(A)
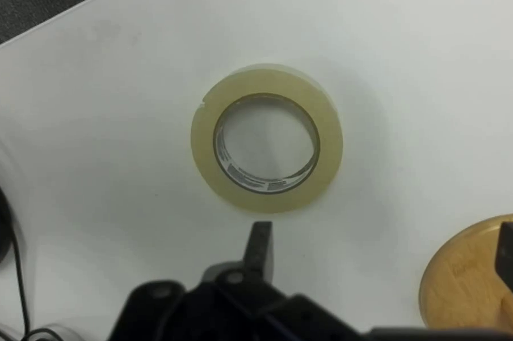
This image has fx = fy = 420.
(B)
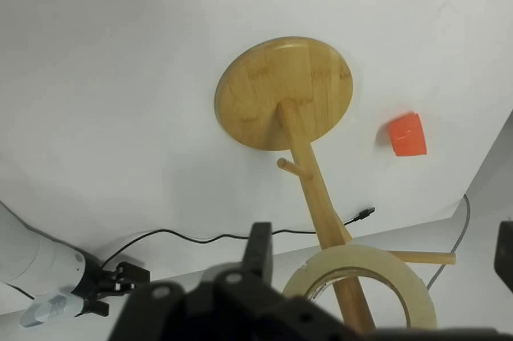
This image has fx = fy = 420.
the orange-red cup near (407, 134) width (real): 46 millimetres.
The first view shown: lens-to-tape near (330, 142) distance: 316 millimetres.
